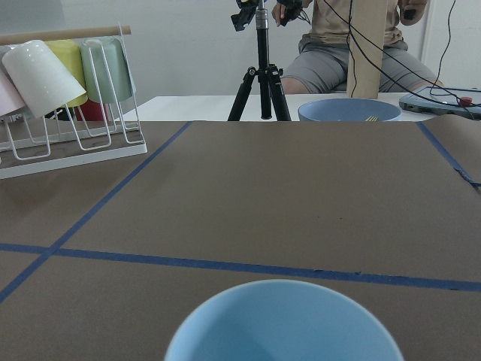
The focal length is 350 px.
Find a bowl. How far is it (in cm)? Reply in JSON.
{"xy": [344, 109], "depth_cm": 77.4}
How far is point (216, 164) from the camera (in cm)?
47.6
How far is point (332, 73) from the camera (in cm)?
142.5
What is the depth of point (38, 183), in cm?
45.1
